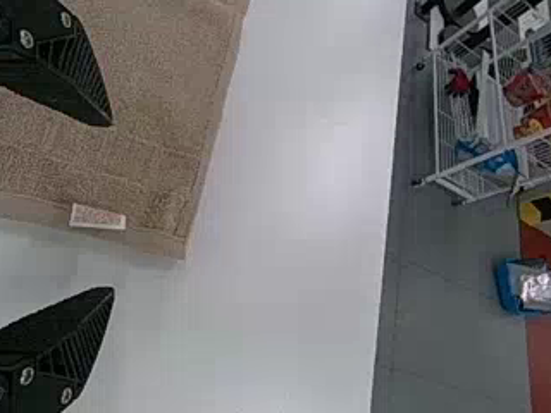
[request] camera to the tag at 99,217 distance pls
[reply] 0.207 meters.
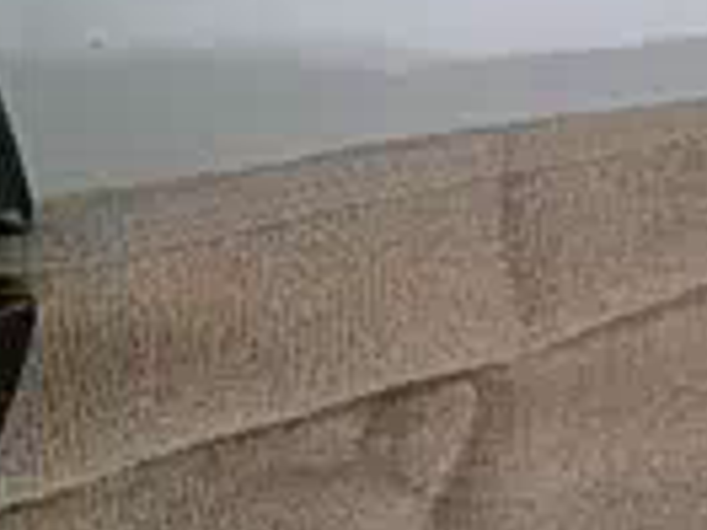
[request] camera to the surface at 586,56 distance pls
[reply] 0.268 meters.
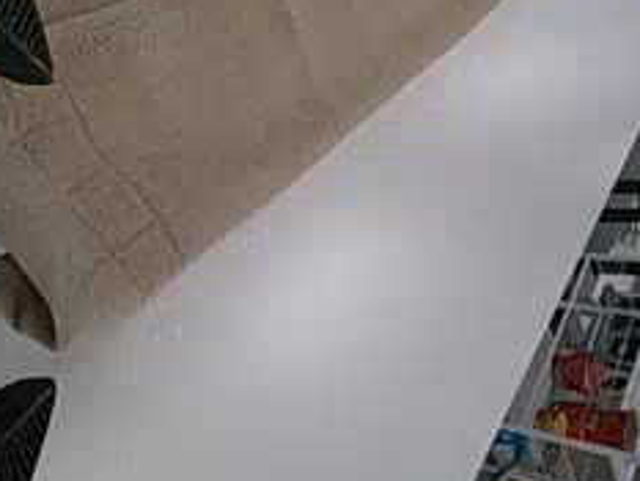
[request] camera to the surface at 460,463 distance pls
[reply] 0.513 meters.
